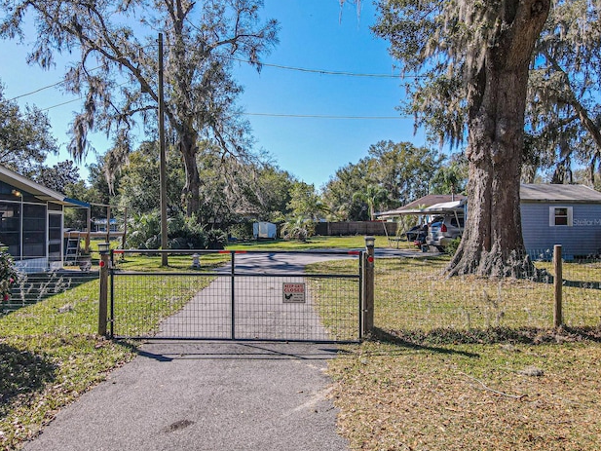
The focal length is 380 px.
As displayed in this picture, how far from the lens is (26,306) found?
6.94 metres

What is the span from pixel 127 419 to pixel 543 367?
401 cm

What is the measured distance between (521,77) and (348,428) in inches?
383

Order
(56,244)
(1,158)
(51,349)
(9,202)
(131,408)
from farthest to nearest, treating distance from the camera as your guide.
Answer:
(1,158) → (56,244) → (9,202) → (51,349) → (131,408)

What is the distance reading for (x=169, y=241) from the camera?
17843mm

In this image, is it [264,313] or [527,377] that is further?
[264,313]

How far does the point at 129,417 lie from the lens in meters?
3.05

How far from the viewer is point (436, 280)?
9.42m

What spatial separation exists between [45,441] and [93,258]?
15080 mm

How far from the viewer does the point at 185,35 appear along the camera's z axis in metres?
16.5

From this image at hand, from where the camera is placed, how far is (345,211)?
4452cm

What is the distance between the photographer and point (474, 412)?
3057mm

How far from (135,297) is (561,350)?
275 inches

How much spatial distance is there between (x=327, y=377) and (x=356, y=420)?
86cm

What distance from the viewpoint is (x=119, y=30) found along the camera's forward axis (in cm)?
1608

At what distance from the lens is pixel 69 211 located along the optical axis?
126 feet

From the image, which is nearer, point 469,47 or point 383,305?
point 383,305

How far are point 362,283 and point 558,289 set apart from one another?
261 centimetres

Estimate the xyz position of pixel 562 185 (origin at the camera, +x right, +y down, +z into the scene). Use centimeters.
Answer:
(1251, -191, 1841)

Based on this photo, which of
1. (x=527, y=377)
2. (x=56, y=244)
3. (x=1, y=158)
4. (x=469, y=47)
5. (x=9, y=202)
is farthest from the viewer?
(x=1, y=158)

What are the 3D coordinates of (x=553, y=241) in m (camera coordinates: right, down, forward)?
(10.43, 0.64, 15.89)

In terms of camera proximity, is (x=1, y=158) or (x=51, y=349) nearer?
(x=51, y=349)

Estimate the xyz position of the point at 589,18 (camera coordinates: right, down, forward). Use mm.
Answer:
(9906, -7072, 13159)
